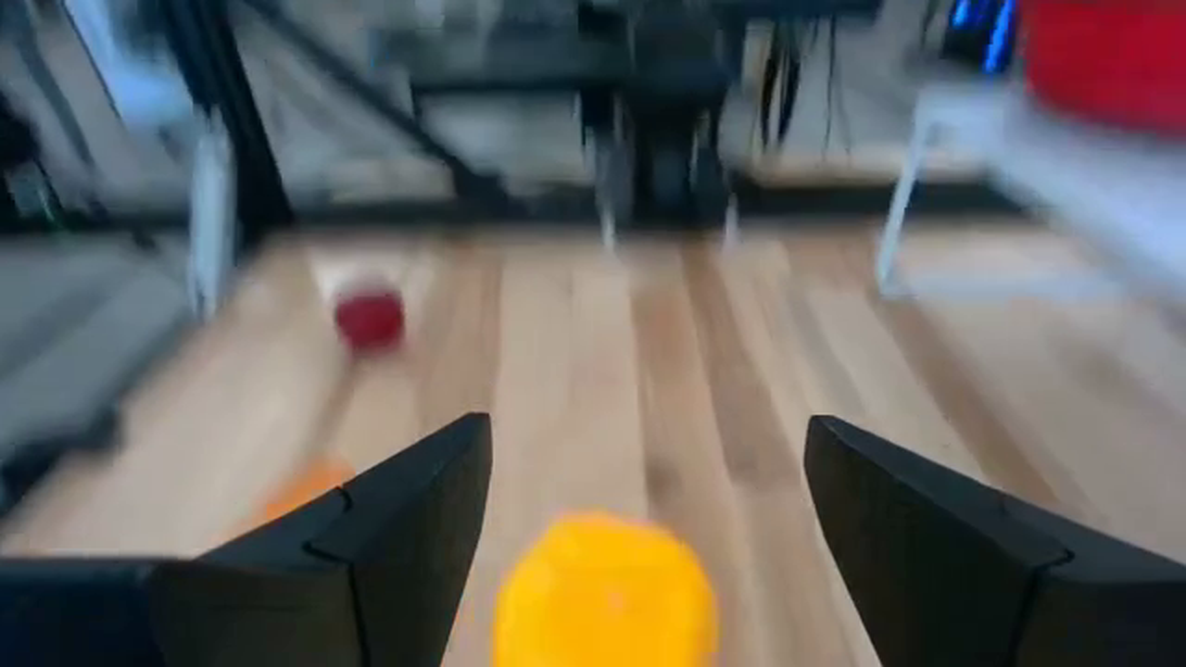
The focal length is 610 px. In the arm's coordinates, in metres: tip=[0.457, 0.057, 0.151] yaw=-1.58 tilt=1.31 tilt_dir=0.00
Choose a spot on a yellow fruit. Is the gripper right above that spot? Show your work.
Yellow fruit: at (603, 591)
Spot straight below the gripper: below the picture
Gap right in the picture ≈ -0.011 m
Gap up in the picture ≈ 0.024 m
Picture right, in the arm's axes = (cos(yaw), sin(yaw)) = (cos(-1.58), sin(-1.58)) = (-0.009, -1.000)
Picture up, in the arm's axes = (-sin(yaw), cos(yaw)) = (1.000, -0.009)
Move = gap right × picture right + gap up × picture up = -0.011 × (-0.009, -1.000) + 0.024 × (1.000, -0.009) = (0.024, 0.011) m
New position = tip + move = (0.457, 0.057) + (0.024, 0.011) = (0.481, 0.068) m
Distance to move = √(0.024² + 0.011²) = 0.026 m
Lined up (within 0.02 m)? 0.026 ≥ 0.02, so no
